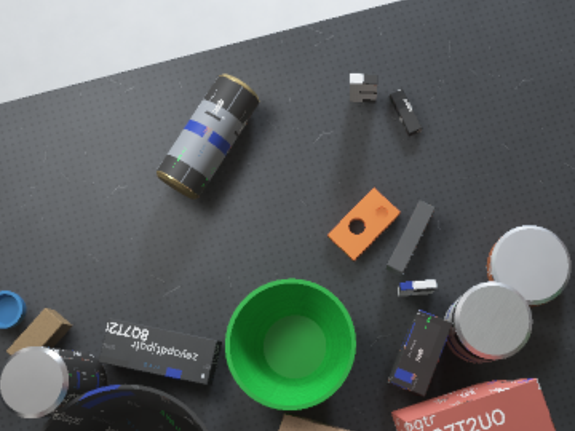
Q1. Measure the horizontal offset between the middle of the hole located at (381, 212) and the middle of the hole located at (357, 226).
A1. 31mm

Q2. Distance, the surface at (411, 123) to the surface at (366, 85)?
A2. 71mm

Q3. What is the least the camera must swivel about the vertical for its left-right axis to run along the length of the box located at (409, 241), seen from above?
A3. 62 degrees

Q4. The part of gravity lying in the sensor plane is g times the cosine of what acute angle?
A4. 77 degrees

